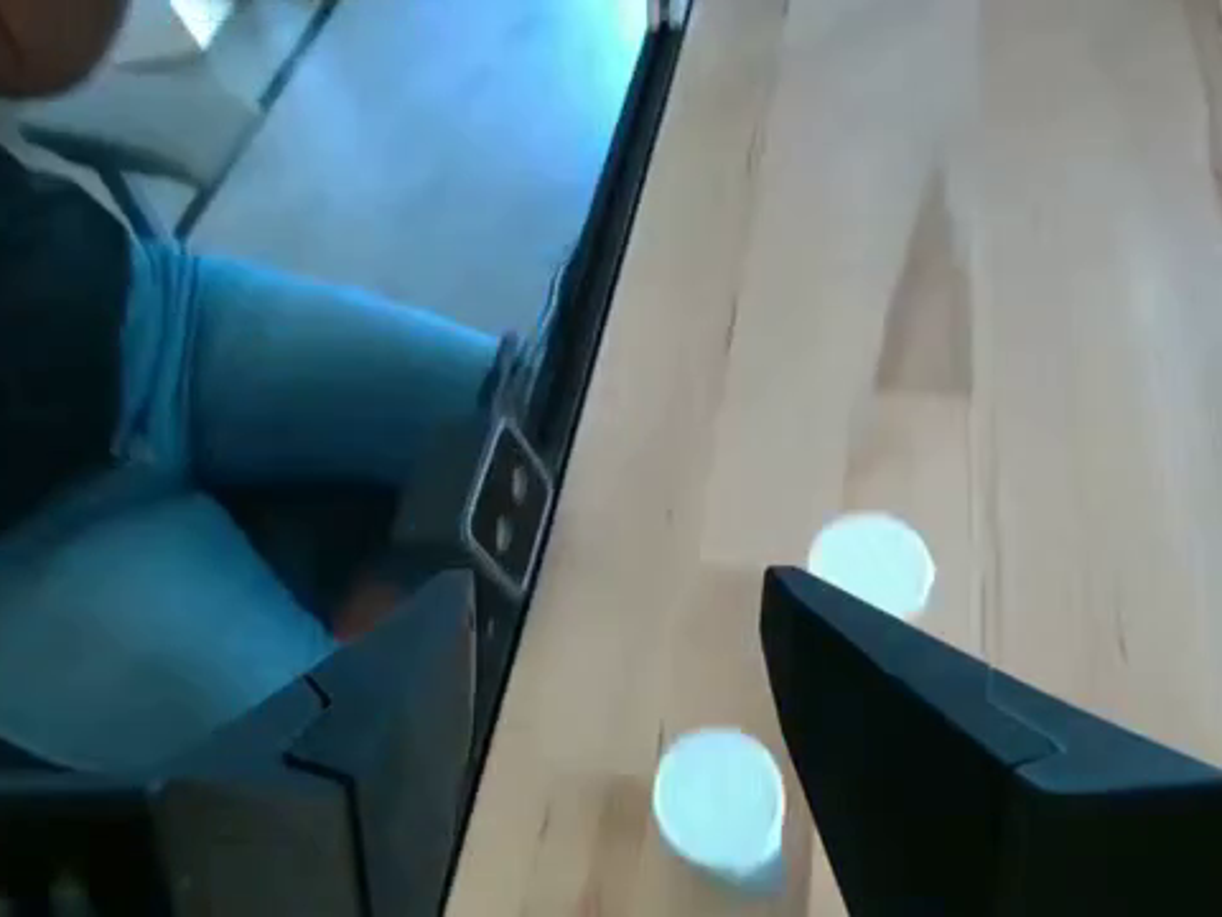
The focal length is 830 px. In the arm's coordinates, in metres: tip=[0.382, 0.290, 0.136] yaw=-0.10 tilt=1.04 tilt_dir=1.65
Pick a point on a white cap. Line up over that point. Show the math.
White cap: at (721, 788)
Going straight down, the gripper lands at: (717, 770)
Gap right in the picture ≈ 0.000 m
Gap up in the picture ≈ -0.003 m
Picture right, in the arm's axes = (cos(yaw), sin(yaw)) = (cos(-0.10), sin(-0.10)) = (0.995, -0.100)
Picture up, in the arm's axes = (-sin(yaw), cos(yaw)) = (0.100, 0.995)
Move = gap right × picture right + gap up × picture up = 0.000 × (0.995, -0.100) + (-0.003) × (0.100, 0.995) = (0.000, -0.003) m
New position = tip + move = (0.382, 0.290) + (0.000, -0.003) = (0.382, 0.287) m
Length of the move = √(0.000² + (-0.003)²) = 0.003 m
Lined up before moving (within 0.02 m)? 0.003 < 0.02, so yes
